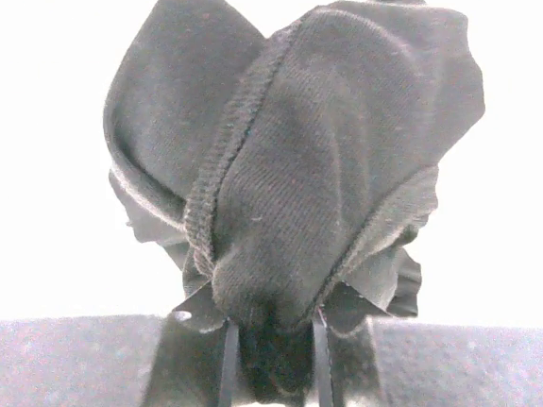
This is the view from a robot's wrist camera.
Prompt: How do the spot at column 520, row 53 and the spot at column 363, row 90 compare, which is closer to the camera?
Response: The spot at column 363, row 90

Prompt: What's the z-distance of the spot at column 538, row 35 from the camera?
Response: Approximately 0.254 metres

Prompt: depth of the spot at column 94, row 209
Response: Approximately 0.262 metres

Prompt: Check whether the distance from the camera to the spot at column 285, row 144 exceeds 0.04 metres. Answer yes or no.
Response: Yes

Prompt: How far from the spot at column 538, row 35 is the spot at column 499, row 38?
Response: Approximately 0.030 metres

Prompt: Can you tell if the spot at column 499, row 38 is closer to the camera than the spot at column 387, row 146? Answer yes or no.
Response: No

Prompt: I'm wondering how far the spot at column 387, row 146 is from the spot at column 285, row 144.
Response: Approximately 0.028 metres

